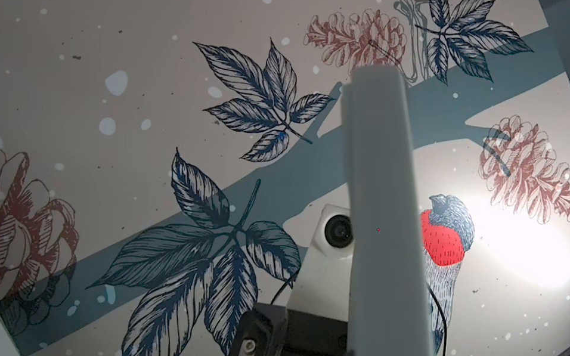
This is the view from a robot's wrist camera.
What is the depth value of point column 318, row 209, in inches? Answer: 27 in.
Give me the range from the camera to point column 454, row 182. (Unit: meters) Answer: 0.67 m.
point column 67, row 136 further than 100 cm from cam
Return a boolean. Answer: False
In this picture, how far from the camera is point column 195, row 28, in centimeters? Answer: 66 cm.
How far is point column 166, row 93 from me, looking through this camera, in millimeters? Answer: 664 mm.
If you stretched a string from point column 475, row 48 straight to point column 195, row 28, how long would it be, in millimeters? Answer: 467 mm.
